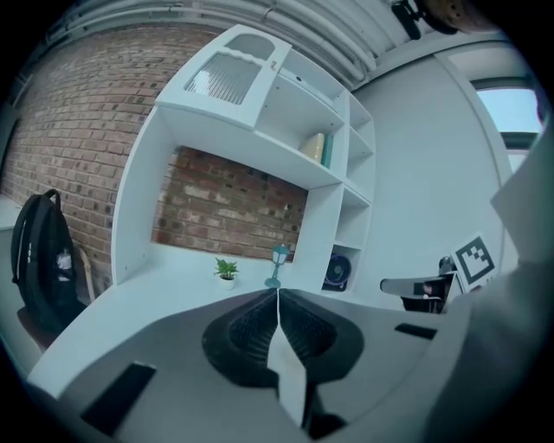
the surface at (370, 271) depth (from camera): 61.1 centimetres.
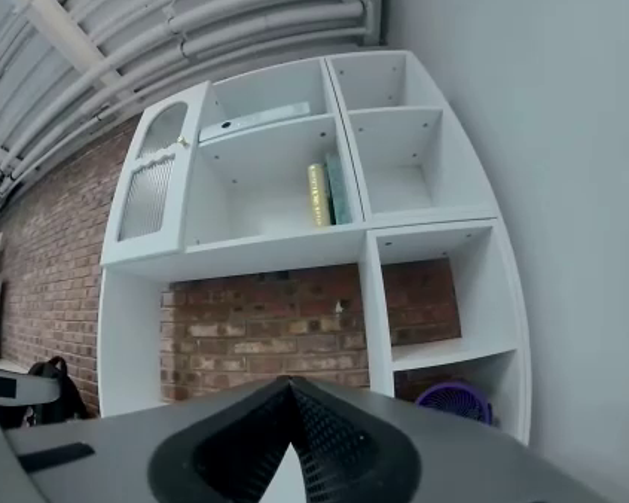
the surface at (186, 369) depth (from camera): 68.6 centimetres.
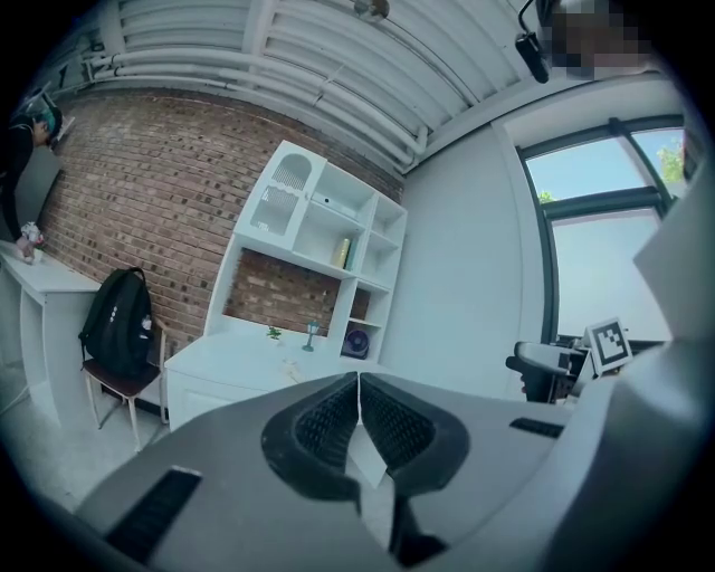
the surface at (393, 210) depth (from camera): 126.8 centimetres.
